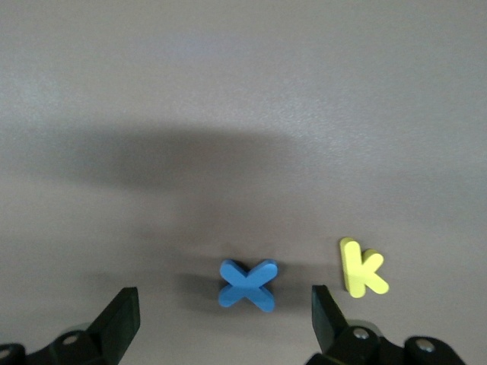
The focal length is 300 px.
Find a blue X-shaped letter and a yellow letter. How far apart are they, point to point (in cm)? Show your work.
Blue X-shaped letter: at (244, 284), depth: about 16.1 cm
Yellow letter: at (361, 268), depth: about 16.2 cm
Offset in the image plane: about 6.5 cm
Depth offset = 16.2 - 16.1 = 0.1 cm
Straight-line distance = sqrt(offset in the image plane^2 + depth offset^2) = sqrt(6.5^2 + 0.1^2) = 6.5 cm
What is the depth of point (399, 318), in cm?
17.1
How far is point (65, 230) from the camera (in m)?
0.16
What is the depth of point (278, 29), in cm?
15.0
